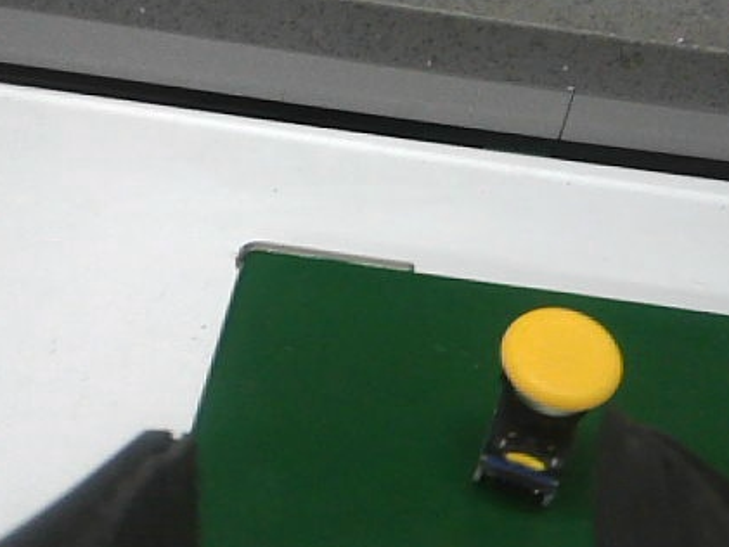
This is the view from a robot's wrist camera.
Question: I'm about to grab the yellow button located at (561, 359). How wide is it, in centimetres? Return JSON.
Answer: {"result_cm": 3.7}

